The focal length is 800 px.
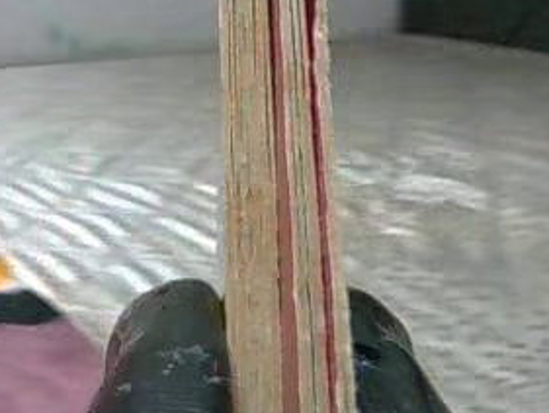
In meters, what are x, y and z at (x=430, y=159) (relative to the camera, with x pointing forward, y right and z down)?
(0.832, 0.155, -0.046)

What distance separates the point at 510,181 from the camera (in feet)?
2.521

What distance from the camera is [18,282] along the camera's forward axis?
18.51 inches

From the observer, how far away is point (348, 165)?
2.648ft

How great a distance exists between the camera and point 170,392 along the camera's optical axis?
0.067 m

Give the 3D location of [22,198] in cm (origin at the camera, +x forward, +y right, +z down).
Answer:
(68.5, -22.3, -0.7)

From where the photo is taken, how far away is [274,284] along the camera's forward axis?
67 mm

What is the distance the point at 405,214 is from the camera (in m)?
0.670

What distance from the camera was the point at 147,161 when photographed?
0.797 m

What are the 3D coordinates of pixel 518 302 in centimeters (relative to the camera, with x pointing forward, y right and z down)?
(51.4, 15.2, 6.1)

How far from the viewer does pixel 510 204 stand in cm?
70.4

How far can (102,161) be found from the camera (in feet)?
2.609
